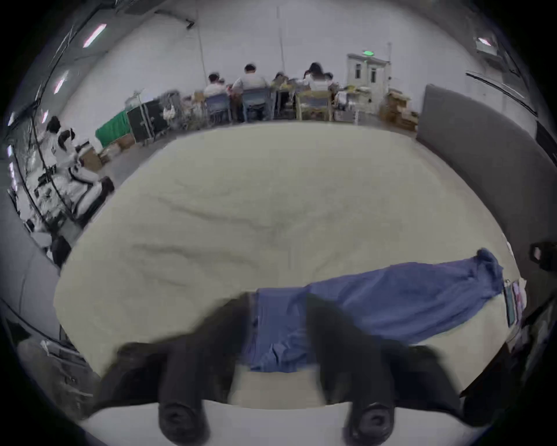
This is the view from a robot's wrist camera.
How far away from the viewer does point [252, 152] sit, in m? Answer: 0.648 m
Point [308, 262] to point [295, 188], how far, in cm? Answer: 23.2 cm
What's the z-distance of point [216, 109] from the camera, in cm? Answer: 259.6 cm
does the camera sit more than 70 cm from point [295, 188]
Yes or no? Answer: no
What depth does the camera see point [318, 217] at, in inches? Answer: 14.3 in
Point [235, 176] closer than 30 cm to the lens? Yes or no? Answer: no
